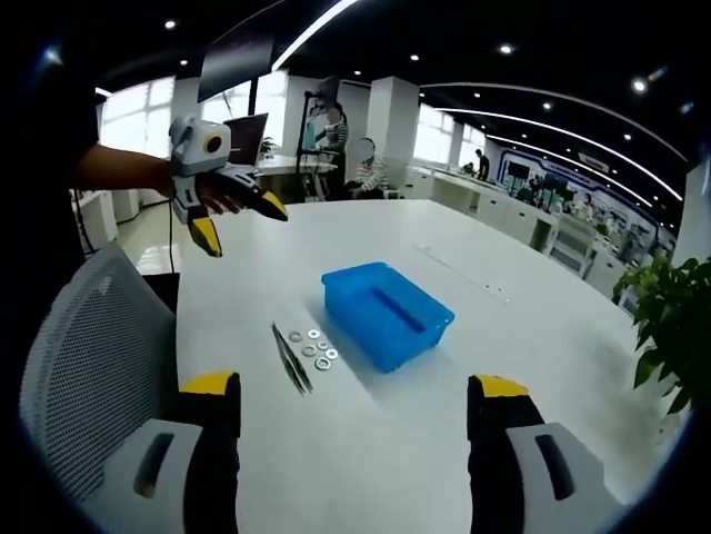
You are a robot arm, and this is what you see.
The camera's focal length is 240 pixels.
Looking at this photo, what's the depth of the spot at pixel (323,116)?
approx. 1.70 m
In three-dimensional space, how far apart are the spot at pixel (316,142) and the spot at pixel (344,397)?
approx. 1.97 m
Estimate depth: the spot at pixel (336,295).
approx. 0.32 m
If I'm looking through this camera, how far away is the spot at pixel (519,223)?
approx. 2.02 m
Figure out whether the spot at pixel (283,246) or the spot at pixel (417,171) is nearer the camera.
the spot at pixel (283,246)
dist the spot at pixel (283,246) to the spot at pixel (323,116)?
approx. 1.75 m
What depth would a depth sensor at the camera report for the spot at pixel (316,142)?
approx. 1.74 m
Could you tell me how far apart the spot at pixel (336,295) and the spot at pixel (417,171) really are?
approx. 3.37 m
